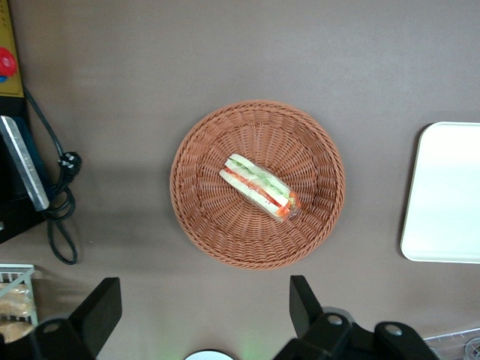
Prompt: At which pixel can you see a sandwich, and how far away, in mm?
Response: (x=260, y=185), 437 millimetres

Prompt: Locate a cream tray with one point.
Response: (x=446, y=195)

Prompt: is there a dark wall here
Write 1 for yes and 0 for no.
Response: 0

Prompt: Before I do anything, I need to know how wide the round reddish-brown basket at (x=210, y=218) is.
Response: about 291 millimetres

